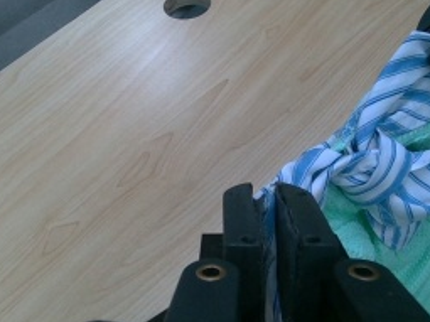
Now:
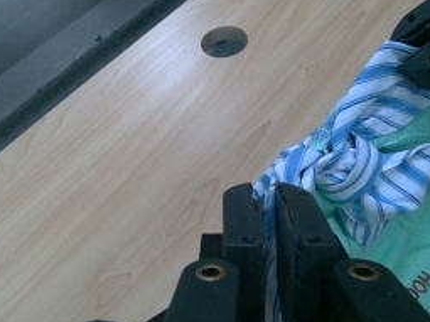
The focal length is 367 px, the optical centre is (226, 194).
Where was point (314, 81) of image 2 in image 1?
[274, 43]
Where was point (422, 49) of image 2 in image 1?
moved
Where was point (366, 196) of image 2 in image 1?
moved
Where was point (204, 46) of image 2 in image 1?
[168, 8]
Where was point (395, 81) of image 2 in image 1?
moved
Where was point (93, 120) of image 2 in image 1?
[49, 76]
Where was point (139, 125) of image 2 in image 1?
[96, 82]
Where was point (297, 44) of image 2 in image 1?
[259, 8]
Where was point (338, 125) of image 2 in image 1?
moved
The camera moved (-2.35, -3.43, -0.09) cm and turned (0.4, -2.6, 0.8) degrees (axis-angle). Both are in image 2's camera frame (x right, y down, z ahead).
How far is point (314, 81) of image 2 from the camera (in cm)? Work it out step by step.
Match in image 1: (274, 43)
Lens distortion: small
Without the rotation = (274, 43) rotated by (-0.4, 2.6, -0.8) degrees = (289, 44)
Shift in y = 44 - 81 = -37 px
Pixels from centre = 44 - 194 = -150 px
Depth = (focal length · move down - pixels from centre · move ahead) / shift = (367 · (-3.43) - (-150) · (-0.09)) / (-37) = (-1258.81 - 13.5) / (-37) = -1272.31 / (-37) = 34.4 cm
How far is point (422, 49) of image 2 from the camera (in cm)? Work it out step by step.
Match in image 1: it moved, so can't triangulate
Depth ≈ 12.9 cm
